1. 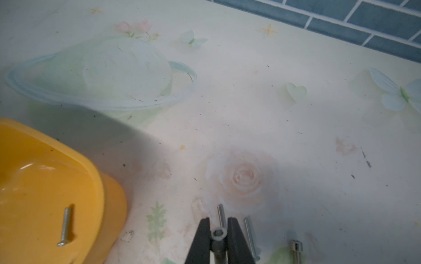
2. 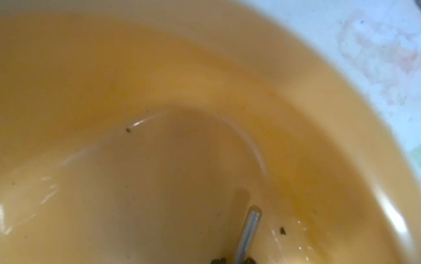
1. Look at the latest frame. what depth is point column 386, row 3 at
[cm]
Looks like 7 cm.
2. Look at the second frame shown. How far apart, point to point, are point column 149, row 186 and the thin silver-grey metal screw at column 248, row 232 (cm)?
Roughly 5 cm in a straight line.
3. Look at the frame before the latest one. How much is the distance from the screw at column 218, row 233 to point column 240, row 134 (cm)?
The distance is about 15 cm.
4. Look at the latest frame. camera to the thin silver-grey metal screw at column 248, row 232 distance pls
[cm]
Close to 9 cm.
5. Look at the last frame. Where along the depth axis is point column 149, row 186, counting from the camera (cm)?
It's 9 cm away.
